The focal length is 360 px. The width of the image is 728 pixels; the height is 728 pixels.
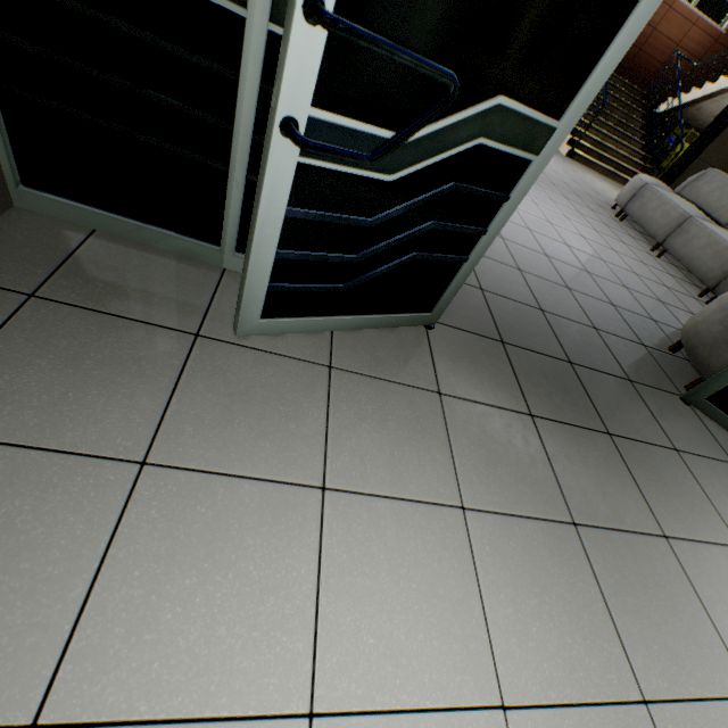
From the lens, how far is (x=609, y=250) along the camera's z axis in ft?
14.3

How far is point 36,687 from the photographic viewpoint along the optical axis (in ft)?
2.19

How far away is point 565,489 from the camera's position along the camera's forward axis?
150cm

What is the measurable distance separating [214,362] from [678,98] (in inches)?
522

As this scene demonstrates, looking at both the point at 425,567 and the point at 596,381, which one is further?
the point at 596,381

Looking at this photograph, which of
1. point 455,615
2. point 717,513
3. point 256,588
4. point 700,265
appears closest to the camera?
point 256,588

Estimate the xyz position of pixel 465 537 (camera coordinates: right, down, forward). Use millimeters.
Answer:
(332, 566, 1188)

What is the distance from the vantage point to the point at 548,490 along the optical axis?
1.46m

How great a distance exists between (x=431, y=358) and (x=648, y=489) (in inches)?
46.5

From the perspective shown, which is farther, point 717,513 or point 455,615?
point 717,513

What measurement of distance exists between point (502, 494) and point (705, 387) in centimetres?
197

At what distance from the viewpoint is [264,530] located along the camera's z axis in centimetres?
98

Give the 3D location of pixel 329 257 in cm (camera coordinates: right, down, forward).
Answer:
(-12, -36, 125)

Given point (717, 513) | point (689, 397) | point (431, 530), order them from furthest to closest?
1. point (689, 397)
2. point (717, 513)
3. point (431, 530)

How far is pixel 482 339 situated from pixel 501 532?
106cm

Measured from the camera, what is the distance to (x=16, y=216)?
1353 mm

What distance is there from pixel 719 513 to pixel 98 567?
8.36 ft

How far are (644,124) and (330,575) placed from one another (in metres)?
13.6

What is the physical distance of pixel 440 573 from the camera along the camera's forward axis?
1079 millimetres

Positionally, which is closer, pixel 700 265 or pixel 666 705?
pixel 666 705

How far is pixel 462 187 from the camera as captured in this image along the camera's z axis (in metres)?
1.25

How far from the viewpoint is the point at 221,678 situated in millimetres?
764

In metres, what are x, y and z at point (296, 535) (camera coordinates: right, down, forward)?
(-0.19, 0.47, 1.00)
